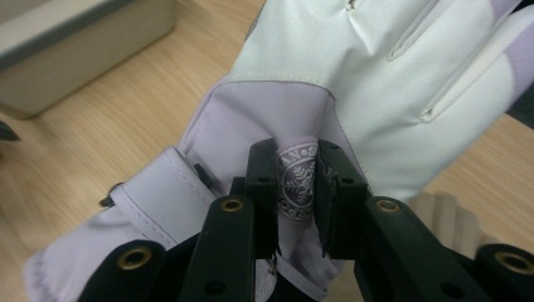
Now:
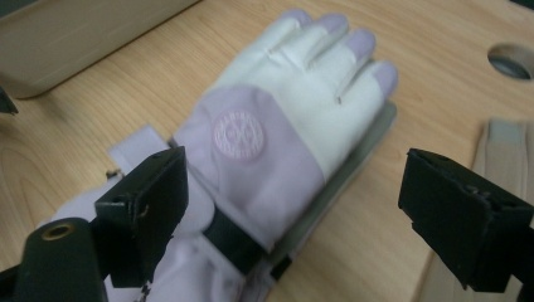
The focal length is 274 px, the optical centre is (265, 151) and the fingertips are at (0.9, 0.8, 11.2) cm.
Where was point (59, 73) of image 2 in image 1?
[49, 99]
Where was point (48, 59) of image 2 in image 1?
[41, 91]
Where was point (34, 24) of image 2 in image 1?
[33, 68]
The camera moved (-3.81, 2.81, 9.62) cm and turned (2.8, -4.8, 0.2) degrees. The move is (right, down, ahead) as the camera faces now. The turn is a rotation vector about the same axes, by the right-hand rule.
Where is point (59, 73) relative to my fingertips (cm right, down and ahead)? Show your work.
In image 1: (49, 99)
Lens distortion: small
Without the rotation = (49, 99) rotated by (-2.8, 4.8, -0.2) degrees = (85, 116)
Disparity in y = 116 − 73 = 43 px
Pixels from centre = 116 − 151 = -35 px
Depth = (focal length × move down − pixels from centre × move ahead) ÷ disparity = (274 × 2.81 − (-35) × 9.62) ÷ 43 = (769.94 − (-336.7)) ÷ 43 = 1106.64 ÷ 43 = 25.7 cm
Right of the camera ≈ -19.5 cm
Down from the camera ≈ -7.4 cm
From the fingertips = (right, down, depth) − fingertips = (-19.5, -7.4, 25.7) − (0.9, 0.8, 11.2) = (-20.4, -8.2, 14.5) cm
Would closing now pinch that exact spot? no
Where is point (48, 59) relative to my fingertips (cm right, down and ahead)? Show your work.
In image 1: (41, 91)
Lens distortion: small
Without the rotation = (41, 91) rotated by (-2.8, 4.8, -0.2) degrees = (79, 109)
Disparity in y = 109 − 59 = 50 px
Pixels from centre = 109 − 151 = -42 px
Depth = (focal length × move down − pixels from centre × move ahead) ÷ disparity = (274 × 2.81 − (-42) × 9.62) ÷ 50 = (769.94 − (-404.04)) ÷ 50 = 1173.98 ÷ 50 = 23.5 cm
Right of the camera ≈ -18.9 cm
Down from the camera ≈ -7.9 cm
From the fingertips = (right, down, depth) − fingertips = (-18.9, -7.9, 23.5) − (0.9, 0.8, 11.2) = (-19.8, -8.7, 12.3) cm
Would closing now pinch that exact spot? no
